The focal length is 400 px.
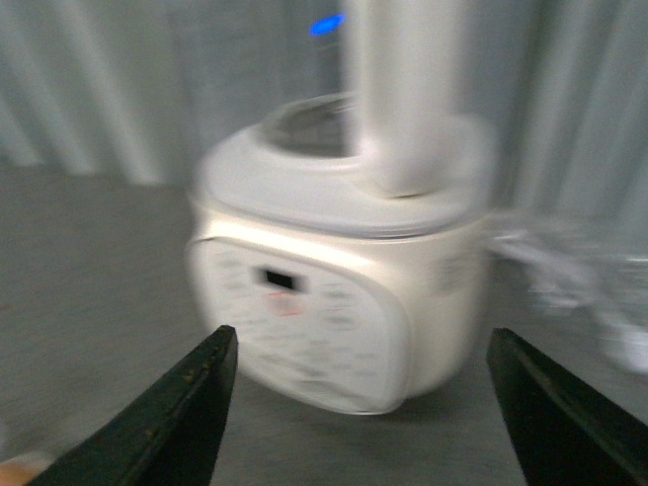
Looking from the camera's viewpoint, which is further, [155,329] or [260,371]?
[155,329]

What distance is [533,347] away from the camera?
8.9 centimetres

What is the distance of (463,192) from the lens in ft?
0.736

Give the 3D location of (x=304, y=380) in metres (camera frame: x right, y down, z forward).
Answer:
(-0.013, 0.084, 0.256)

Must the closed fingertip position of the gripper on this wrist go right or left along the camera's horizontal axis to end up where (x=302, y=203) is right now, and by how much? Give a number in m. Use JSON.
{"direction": "left", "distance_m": 0.020}

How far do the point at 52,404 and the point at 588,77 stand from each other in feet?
1.741

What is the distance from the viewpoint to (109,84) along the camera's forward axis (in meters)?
0.570

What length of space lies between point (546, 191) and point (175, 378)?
0.426 m

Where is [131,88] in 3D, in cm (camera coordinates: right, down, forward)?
(-27.2, -22.4, 56.1)

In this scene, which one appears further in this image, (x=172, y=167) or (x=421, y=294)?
(x=172, y=167)

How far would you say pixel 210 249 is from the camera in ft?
0.734

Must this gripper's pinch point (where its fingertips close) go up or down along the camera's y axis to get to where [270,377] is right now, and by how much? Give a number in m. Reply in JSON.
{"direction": "down", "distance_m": 0.063}

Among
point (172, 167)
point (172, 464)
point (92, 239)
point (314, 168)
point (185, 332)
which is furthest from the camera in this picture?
point (172, 167)

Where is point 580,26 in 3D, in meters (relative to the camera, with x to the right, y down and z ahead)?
(0.202, -0.175, 0.316)

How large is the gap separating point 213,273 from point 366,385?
11.1 cm

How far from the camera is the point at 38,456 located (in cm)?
30.0

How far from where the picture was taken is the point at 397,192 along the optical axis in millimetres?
212

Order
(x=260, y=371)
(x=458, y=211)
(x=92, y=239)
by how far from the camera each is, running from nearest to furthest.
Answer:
1. (x=458, y=211)
2. (x=260, y=371)
3. (x=92, y=239)

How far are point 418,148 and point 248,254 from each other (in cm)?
10.0

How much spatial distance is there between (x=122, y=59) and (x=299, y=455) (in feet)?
1.766

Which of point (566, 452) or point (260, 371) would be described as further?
point (260, 371)

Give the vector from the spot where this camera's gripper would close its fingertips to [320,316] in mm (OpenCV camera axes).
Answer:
(-10, 14, 116)

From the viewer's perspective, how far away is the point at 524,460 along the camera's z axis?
86 mm

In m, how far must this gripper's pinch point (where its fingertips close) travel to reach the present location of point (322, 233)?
0.101

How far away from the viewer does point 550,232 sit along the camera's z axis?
15.57 inches

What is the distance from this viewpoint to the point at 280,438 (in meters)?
0.292

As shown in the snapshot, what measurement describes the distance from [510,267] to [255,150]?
27.7 cm
